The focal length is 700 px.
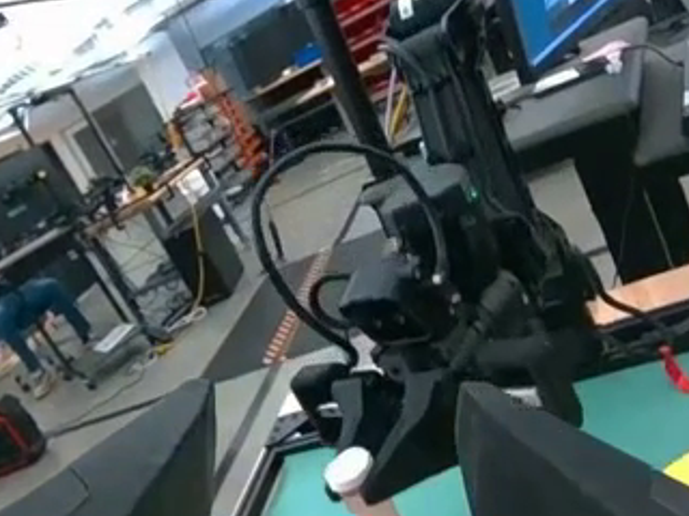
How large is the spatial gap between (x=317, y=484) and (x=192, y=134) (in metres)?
4.691

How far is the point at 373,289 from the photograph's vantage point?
42.3cm

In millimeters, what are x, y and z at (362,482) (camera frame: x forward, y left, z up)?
(370, -9, -120)

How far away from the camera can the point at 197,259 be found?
181.53 inches

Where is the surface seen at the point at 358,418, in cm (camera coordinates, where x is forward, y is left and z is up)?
(41.9, -0.7, -9.7)

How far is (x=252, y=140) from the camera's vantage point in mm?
5291

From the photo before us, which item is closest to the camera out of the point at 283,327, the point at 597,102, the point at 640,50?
the point at 597,102

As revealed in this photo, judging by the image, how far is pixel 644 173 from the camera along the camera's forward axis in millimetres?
1044

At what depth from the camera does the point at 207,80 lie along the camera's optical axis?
522.1 centimetres

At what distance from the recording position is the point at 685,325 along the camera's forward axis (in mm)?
694

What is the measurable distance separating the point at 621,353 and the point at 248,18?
5.041 meters

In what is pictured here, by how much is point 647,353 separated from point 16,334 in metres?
4.228

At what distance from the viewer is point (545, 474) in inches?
3.12

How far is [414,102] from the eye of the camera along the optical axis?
1.936 ft

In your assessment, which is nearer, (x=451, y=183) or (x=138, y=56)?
(x=451, y=183)

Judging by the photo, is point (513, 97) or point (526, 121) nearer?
point (526, 121)

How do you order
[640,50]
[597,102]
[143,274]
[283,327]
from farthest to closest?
[143,274]
[283,327]
[640,50]
[597,102]

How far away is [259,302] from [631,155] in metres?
3.395

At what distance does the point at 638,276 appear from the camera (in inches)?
44.61

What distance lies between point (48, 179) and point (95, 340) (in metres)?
1.091

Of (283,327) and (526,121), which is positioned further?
(283,327)

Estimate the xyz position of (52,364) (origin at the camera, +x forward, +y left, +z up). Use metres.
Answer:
(4.442, 1.943, -0.708)

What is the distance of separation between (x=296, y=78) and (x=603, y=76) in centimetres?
440.8
